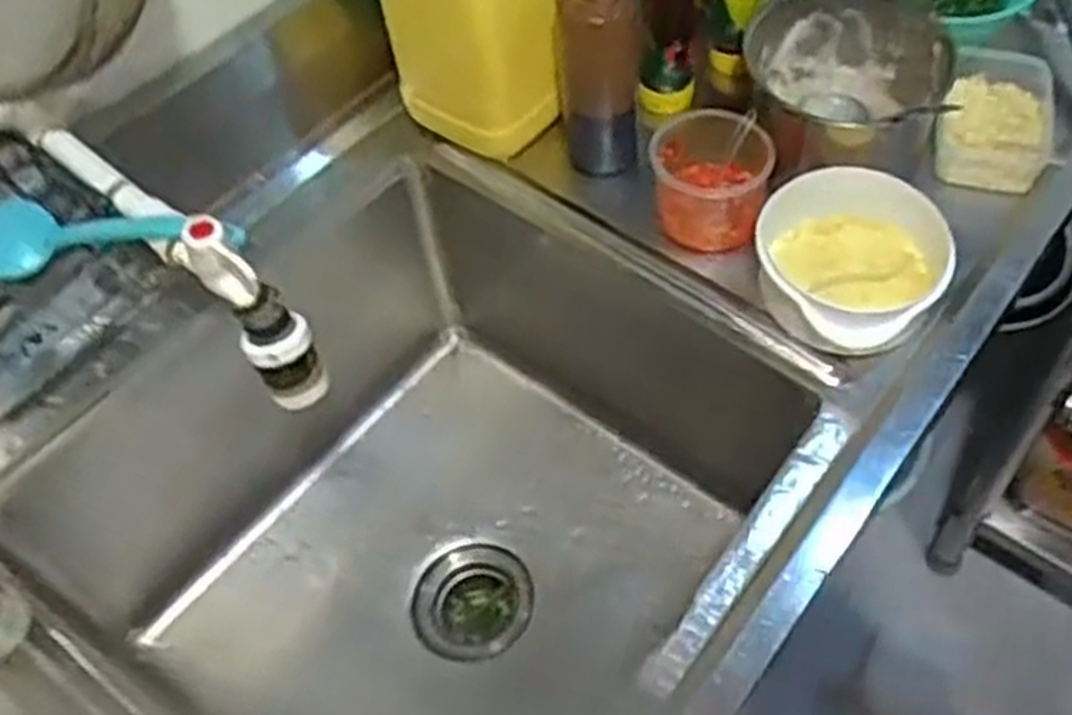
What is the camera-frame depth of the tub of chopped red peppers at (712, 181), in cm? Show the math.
Edge pixels: (714, 109), (714, 255)
True span parallel to the image plane ≈ 12.1 cm
Span in the image = 255 - 109 = 146 px
Focal length ≈ 1040 px
Distance from the camera = focal length · true span / span in the image = 1040 · 12.1 / 146 = 86.2 cm
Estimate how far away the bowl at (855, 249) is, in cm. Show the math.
Edge pixels: (756, 258), (956, 258)
True span parallel to the image plane ≈ 15.6 cm
Span in the image = 956 - 756 = 200 px
Distance from the camera = focal length · true span / span in the image = 1040 · 15.6 / 200 = 81.1 cm
